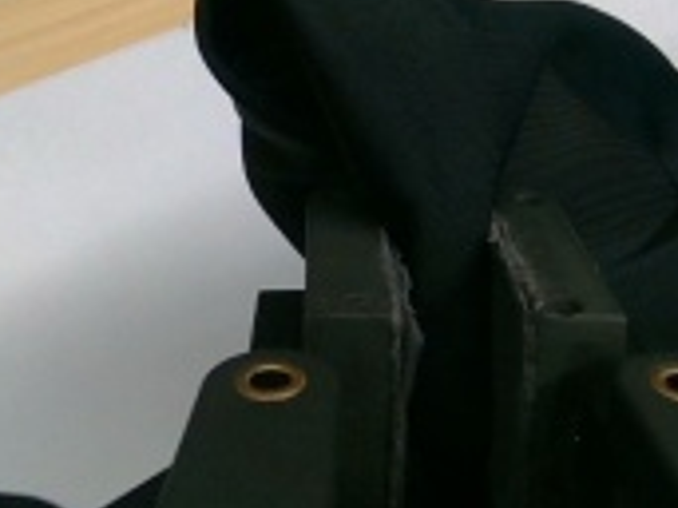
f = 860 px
Which is closer to where the photo was taken from, point (x=386, y=172) or point (x=513, y=93)? Tell me briefly.

Pretty sure it's point (x=386, y=172).

Depth reading at point (x=255, y=53)? Tell me briefly.

It's about 111 mm away.

Report the depth value at point (x=529, y=367). Tell me briefly.

79 mm.

What's the camera's distance to point (x=668, y=152)? Tell me briefly.

Depth: 154 mm.

Work out how far point (x=628, y=482) is from the camera's viewpoint. Tell me briefly.

It's 69 mm away.

Depth to point (x=592, y=311), please. Tell me briefly.

It's about 78 mm away.

